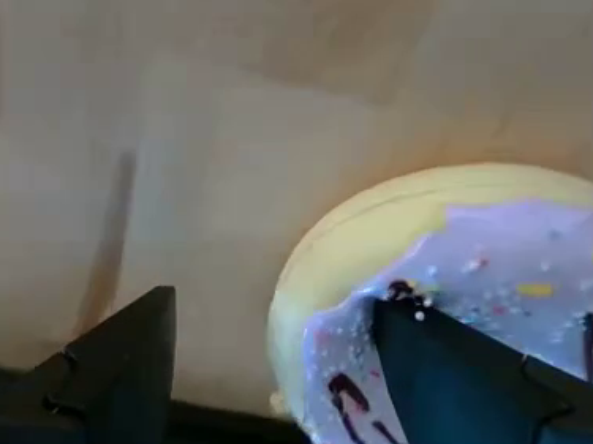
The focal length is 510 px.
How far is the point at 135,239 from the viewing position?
0.120m

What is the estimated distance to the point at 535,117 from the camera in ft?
0.348

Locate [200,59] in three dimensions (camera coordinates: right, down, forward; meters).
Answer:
(-0.018, -0.030, 0.094)

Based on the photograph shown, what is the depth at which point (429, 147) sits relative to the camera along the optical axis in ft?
0.357

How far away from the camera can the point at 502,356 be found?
0.260 ft

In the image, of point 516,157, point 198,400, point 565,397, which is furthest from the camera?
point 198,400

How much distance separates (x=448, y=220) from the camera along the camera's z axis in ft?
0.318

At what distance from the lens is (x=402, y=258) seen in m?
0.099

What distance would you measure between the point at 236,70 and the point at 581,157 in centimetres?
7.3

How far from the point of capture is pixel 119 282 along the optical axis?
0.128m

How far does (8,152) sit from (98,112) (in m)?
0.023

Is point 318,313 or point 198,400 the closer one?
point 318,313

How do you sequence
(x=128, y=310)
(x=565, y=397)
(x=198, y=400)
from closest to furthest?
(x=565, y=397)
(x=128, y=310)
(x=198, y=400)

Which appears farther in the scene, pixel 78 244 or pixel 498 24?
pixel 78 244

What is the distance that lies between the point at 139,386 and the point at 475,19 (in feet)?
0.273

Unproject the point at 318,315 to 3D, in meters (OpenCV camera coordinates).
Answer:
(0.004, 0.019, 0.107)

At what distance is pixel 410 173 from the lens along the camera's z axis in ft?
0.366

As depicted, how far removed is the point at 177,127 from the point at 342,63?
35mm

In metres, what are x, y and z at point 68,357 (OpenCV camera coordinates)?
(-0.032, 0.019, 0.068)

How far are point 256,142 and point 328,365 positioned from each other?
0.165 ft

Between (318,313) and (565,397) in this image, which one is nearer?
(565,397)

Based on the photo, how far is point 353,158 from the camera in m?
0.110

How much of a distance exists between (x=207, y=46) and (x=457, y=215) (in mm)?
55
